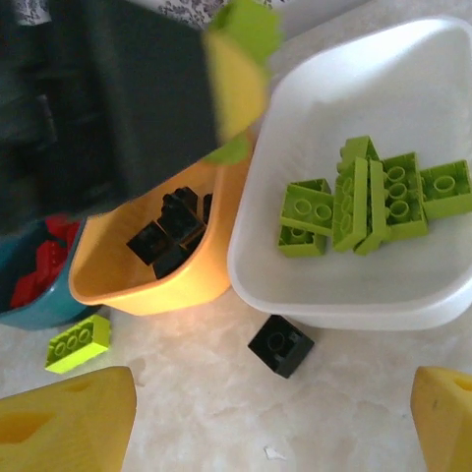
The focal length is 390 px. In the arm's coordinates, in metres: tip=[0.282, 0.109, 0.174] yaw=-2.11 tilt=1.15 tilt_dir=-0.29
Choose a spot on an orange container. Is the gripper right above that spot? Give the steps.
Orange container: at (153, 284)
Spot straight below the gripper: (418, 460)
Gap right in the picture ≈ -0.149 m
Gap up in the picture ≈ 0.115 m
Picture right, in the arm's axes = (cos(yaw), sin(yaw)) = (cos(-2.11), sin(-2.11)) = (-0.513, -0.858)
Picture up, in the arm's axes = (-sin(yaw), cos(yaw)) = (0.858, -0.513)
Move = gap right * picture right + gap up * picture up = -0.149 * (-0.513, -0.858) + 0.115 * (0.858, -0.513) = (0.175, 0.069) m
Target = tip + move = (0.282, 0.109) + (0.175, 0.069) = (0.457, 0.178) m
Length of the move = sqrt(0.175^2 + 0.069^2) = 0.188 m
Lined up (within 0.02 m)? 0.188 >= 0.02, so no
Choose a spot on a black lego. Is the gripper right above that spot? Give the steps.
Black lego: at (280, 345)
Spot straight below the gripper: (418, 460)
Gap right in the picture ≈ -0.070 m
Gap up in the picture ≈ 0.071 m
Picture right, in the arm's axes = (cos(yaw), sin(yaw)) = (cos(-2.11), sin(-2.11)) = (-0.513, -0.858)
Picture up, in the arm's axes = (-sin(yaw), cos(yaw)) = (0.858, -0.513)
Move = gap right * picture right + gap up * picture up = -0.070 * (-0.513, -0.858) + 0.071 * (0.858, -0.513) = (0.097, 0.024) m
Target = tip + move = (0.282, 0.109) + (0.097, 0.024) = (0.379, 0.133) m
Length of the move = sqrt(0.097^2 + 0.024^2) = 0.100 m
Lined up (within 0.02 m)? 0.100 >= 0.02, so no
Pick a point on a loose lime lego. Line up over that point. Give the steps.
Loose lime lego: at (76, 342)
Spot straight below the gripper: (418, 460)
Gap right in the picture ≈ -0.290 m
Gap up in the picture ≈ 0.113 m
Picture right, in the arm's axes = (cos(yaw), sin(yaw)) = (cos(-2.11), sin(-2.11)) = (-0.513, -0.858)
Picture up, in the arm's axes = (-sin(yaw), cos(yaw)) = (0.858, -0.513)
Move = gap right * picture right + gap up * picture up = -0.290 * (-0.513, -0.858) + 0.113 * (0.858, -0.513) = (0.246, 0.191) m
Target = tip + move = (0.282, 0.109) + (0.246, 0.191) = (0.528, 0.300) m
Length of the move = sqrt(0.246^2 + 0.191^2) = 0.311 m
Lined up before moving (within 0.02 m)? 0.311 >= 0.02, so no
